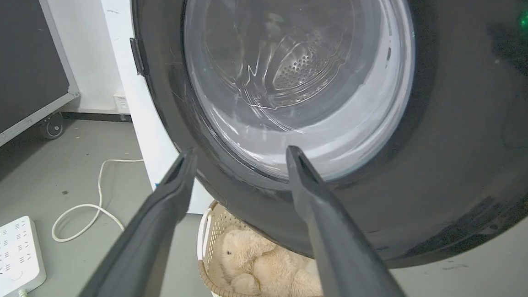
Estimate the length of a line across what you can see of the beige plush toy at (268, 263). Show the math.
True span ≈ 17.7 cm
Endpoints: (220, 260), (306, 266)
Span in the image = sqrt((306 - 220)^2 + (266 - 260)^2) = 86 px
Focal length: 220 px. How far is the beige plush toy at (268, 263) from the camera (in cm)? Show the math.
Depth = focal length * true span / span in the image = 220 * 17.7 / 86 = 45.3 cm
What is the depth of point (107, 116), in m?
1.141
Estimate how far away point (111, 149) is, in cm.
94.5
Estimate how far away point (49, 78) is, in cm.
91.7
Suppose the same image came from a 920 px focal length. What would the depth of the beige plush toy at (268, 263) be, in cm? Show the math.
Depth = focal length * true span / span in the image = 920 * 17.7 / 86 = 189.3 cm
